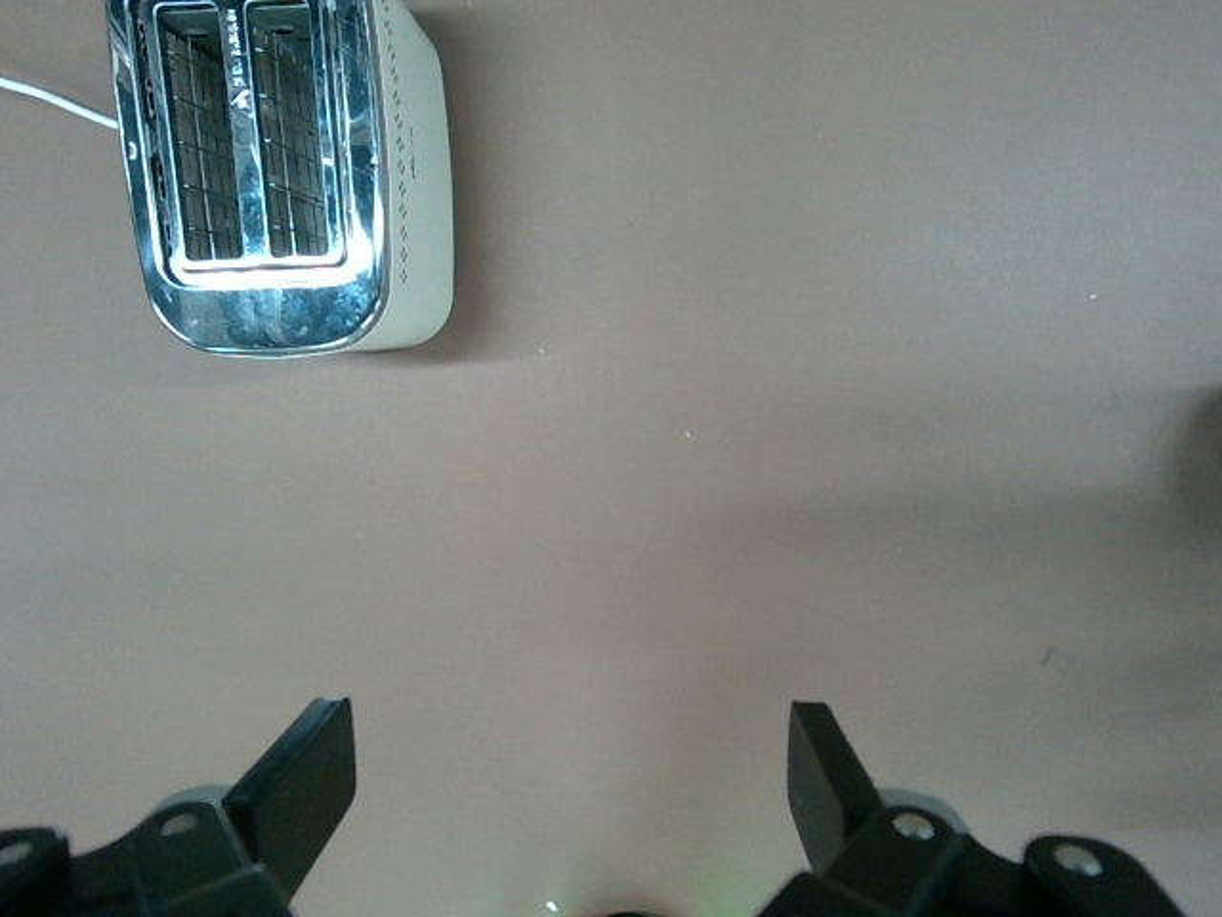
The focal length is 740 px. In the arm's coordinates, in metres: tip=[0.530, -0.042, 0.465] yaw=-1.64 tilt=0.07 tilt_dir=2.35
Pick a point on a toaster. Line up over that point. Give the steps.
Toaster: pixel (277, 172)
Spot straight below the gripper: (630, 463)
Gap right in the picture ~ -0.210 m
Gap up in the picture ~ 0.205 m
Picture right, in the arm's axes = (cos(yaw), sin(yaw)) = (cos(-1.64), sin(-1.64)) = (-0.069, -0.998)
Picture up, in the arm's axes = (-sin(yaw), cos(yaw)) = (0.998, -0.069)
Move = gap right * picture right + gap up * picture up = -0.210 * (-0.069, -0.998) + 0.205 * (0.998, -0.069) = (0.219, 0.195) m
New position = tip + move = (0.530, -0.042) + (0.219, 0.195) = (0.749, 0.153) m
Distance to move = sqrt(0.219**2 + 0.195**2) = 0.293 m
Lined up to begin with (within 0.02 m)? 0.293 >= 0.02, so no
